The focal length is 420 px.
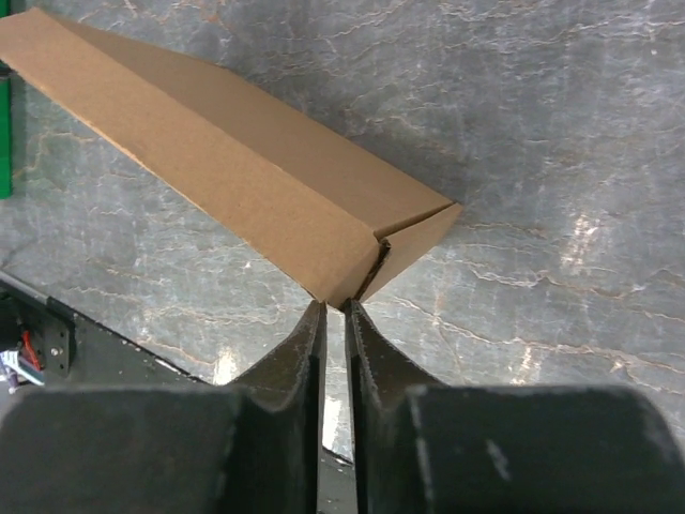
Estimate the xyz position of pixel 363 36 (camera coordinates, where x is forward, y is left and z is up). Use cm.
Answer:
(25.6, -1.4, 13.6)

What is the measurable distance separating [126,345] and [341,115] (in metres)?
0.313

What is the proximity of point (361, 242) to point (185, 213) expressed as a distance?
253mm

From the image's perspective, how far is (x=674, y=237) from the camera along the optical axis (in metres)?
0.209

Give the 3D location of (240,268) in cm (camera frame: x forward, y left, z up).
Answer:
(33.3, 8.0, -0.8)

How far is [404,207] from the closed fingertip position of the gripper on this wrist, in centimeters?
5.9

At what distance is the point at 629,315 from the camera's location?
0.736 ft

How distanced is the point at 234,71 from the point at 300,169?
184mm

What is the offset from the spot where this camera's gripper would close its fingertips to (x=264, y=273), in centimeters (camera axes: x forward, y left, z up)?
(17.4, 5.6, 0.6)

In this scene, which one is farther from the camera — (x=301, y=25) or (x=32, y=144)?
(x=32, y=144)

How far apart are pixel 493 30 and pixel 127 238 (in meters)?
0.338

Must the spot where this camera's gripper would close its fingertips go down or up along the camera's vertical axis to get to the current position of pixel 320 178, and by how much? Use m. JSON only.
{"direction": "up", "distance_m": 0.049}

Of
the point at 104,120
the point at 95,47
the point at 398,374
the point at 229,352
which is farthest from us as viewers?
the point at 229,352

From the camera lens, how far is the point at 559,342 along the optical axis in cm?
24.2

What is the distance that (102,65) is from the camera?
0.562 ft

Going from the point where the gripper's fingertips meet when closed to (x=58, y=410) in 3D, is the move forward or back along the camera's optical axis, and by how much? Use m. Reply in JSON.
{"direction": "back", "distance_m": 0.116}

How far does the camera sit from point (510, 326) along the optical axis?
0.829ft

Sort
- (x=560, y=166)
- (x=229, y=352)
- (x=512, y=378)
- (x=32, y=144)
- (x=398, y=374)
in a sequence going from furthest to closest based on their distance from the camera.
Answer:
(x=32, y=144)
(x=229, y=352)
(x=512, y=378)
(x=560, y=166)
(x=398, y=374)

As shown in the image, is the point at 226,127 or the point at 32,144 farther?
the point at 32,144

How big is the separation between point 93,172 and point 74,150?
3.2 cm

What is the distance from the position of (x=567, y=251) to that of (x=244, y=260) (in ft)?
0.738

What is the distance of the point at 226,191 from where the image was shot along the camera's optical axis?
0.142m

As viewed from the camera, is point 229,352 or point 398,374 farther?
point 229,352

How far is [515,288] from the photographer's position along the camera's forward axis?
0.247 metres

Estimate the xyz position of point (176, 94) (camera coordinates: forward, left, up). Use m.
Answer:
(0.170, 0.067, 0.067)

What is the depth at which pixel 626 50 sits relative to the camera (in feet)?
0.666

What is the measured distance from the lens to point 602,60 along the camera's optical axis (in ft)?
0.682
